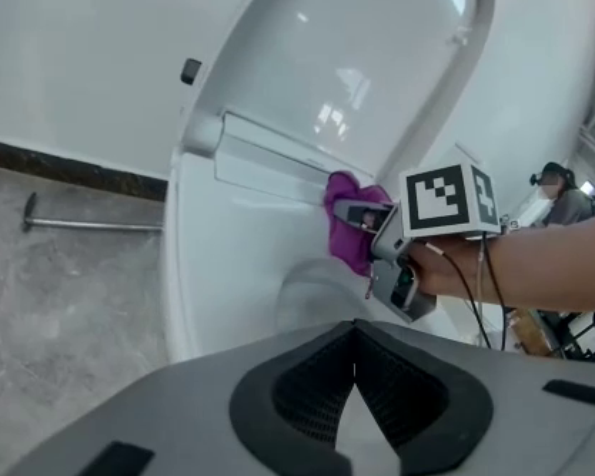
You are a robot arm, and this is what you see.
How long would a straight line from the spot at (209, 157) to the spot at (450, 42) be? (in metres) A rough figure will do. Close to 0.46 m.
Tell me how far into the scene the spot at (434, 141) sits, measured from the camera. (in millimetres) Somewhere near 354 mm.
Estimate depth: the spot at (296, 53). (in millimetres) Its depth is about 219 mm.
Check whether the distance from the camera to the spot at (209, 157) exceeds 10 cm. yep
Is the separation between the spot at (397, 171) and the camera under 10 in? nope
